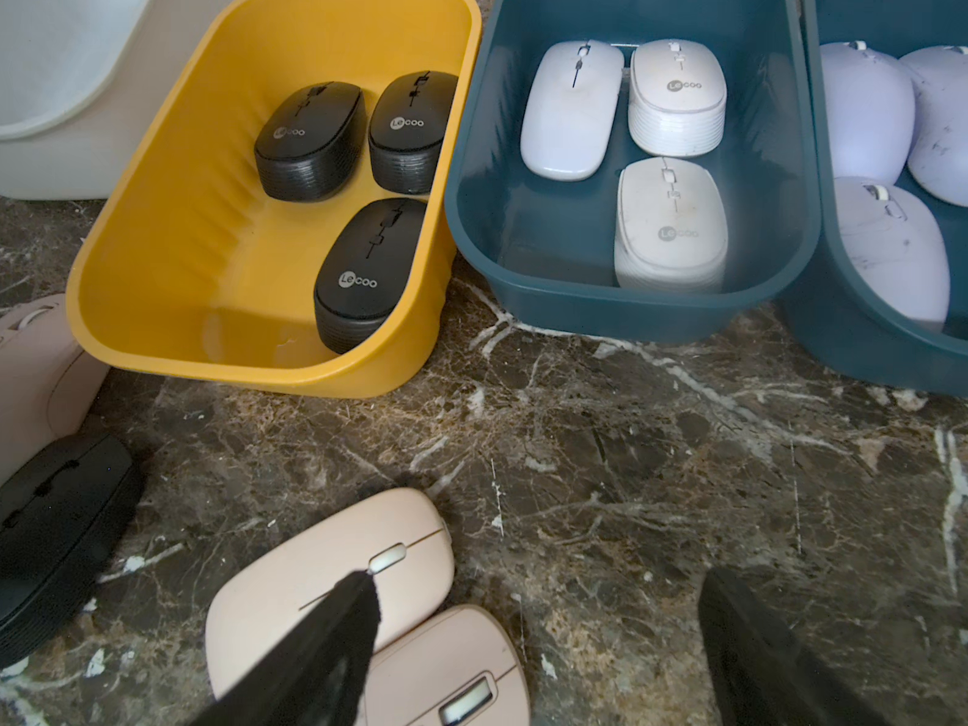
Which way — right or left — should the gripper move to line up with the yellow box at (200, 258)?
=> left
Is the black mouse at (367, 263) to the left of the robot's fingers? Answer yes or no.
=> yes
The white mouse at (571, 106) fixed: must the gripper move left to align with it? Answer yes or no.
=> no
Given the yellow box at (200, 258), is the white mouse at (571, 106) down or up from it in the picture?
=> up
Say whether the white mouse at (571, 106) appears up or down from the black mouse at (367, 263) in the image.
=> up
